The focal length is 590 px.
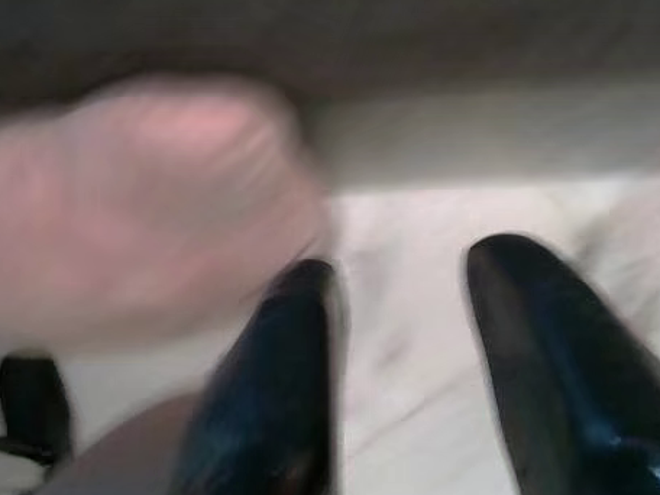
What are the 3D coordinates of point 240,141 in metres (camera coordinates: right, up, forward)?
(-0.057, 0.068, 0.369)

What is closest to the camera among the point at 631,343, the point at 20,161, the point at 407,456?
the point at 631,343

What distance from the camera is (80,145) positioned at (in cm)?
34.0

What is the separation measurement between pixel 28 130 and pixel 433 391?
45.7 centimetres

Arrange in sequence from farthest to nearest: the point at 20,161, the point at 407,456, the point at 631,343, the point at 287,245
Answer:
the point at 407,456
the point at 287,245
the point at 20,161
the point at 631,343

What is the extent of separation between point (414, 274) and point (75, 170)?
38.5 centimetres

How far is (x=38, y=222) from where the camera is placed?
381 mm

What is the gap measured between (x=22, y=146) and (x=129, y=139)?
6.9 centimetres

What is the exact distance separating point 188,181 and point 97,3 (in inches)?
4.54

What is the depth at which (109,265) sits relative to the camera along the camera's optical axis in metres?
0.419

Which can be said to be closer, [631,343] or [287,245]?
[631,343]

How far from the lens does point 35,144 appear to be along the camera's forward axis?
0.346 meters

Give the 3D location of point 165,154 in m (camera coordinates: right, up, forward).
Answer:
(-0.100, 0.057, 0.353)

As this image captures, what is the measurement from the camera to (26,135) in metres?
0.346

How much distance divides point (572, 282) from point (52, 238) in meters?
0.386

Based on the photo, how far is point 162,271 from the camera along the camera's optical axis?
17.00 inches

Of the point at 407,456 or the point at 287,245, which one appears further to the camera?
the point at 407,456

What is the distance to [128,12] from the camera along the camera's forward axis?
1.007 ft

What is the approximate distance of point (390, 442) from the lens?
2.010 ft

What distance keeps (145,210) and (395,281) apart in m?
0.324

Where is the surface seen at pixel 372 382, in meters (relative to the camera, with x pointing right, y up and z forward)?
(0.044, -0.144, 0.627)

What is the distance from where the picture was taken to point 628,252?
646 mm
